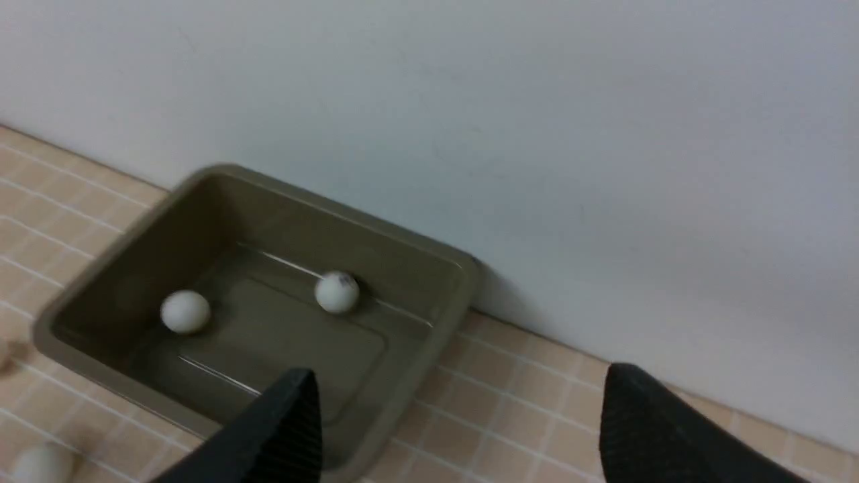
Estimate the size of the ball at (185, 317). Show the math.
Real size ≈ 3.9 cm
Endpoints: (185, 290), (185, 333)
Size in pixels = 333 − 290 = 43 px
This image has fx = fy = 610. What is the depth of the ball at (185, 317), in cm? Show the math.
Distance from the camera = focal length × real size ÷ size in pixels = 610 × 3.9 ÷ 43 = 55.3 cm
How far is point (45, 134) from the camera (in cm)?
72.0
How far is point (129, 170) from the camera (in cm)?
69.5
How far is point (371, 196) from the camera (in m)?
0.532
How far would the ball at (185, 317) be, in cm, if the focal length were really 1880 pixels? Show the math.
Distance from the camera = focal length × real size ÷ size in pixels = 1880 × 3.9 ÷ 43 = 170.5 cm
